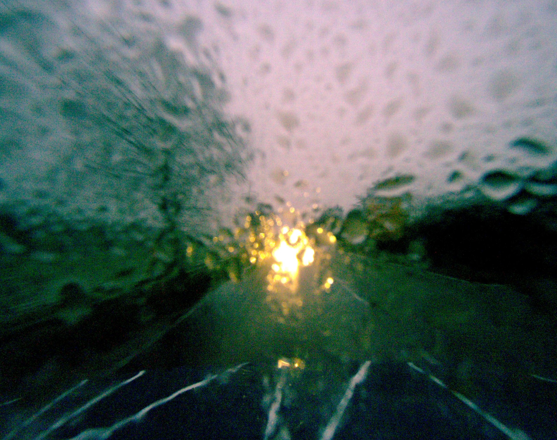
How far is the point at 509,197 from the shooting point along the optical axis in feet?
42.9

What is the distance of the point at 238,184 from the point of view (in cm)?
1559

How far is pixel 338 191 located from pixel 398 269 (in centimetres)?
1270

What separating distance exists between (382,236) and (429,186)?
18.5ft

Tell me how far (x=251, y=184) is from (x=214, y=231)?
176 inches

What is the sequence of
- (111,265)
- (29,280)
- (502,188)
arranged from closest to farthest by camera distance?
(502,188) < (29,280) < (111,265)

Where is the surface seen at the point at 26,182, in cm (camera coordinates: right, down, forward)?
(-930, -135, 947)

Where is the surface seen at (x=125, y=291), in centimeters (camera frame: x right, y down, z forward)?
(-944, 449, 1502)

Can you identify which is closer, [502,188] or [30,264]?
[502,188]

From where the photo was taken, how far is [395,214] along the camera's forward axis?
2163 centimetres

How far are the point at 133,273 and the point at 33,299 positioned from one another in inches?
418

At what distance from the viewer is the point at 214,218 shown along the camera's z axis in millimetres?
15588

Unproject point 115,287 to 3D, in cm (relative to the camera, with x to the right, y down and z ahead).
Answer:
(-1225, 512, 1829)

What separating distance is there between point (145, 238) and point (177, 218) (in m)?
1.84

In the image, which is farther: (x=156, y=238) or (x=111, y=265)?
(x=111, y=265)

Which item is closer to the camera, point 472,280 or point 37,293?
point 472,280

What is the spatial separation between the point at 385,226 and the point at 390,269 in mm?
11423

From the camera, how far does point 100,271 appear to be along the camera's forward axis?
28057 millimetres

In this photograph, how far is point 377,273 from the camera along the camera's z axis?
1037 centimetres

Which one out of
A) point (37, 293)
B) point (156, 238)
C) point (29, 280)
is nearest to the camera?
point (156, 238)

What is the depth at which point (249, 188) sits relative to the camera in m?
15.8

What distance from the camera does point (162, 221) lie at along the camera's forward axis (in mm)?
11957

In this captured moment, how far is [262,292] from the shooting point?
7339 mm
